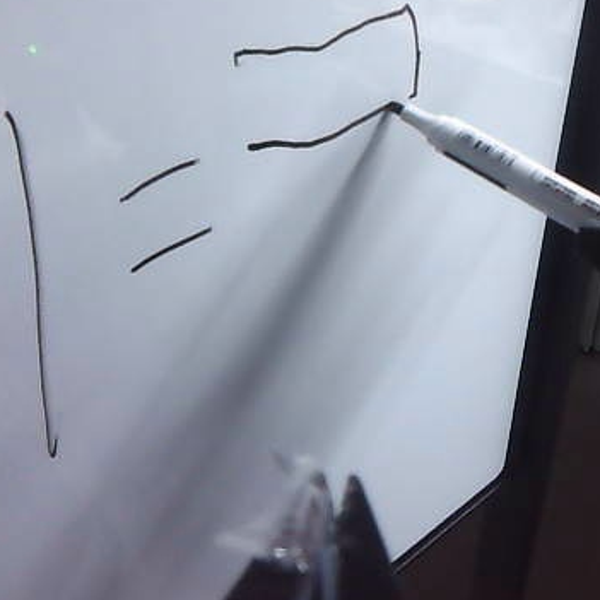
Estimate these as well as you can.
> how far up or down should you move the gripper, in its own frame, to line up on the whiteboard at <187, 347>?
down by 11.0 cm
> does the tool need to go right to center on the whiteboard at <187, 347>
no
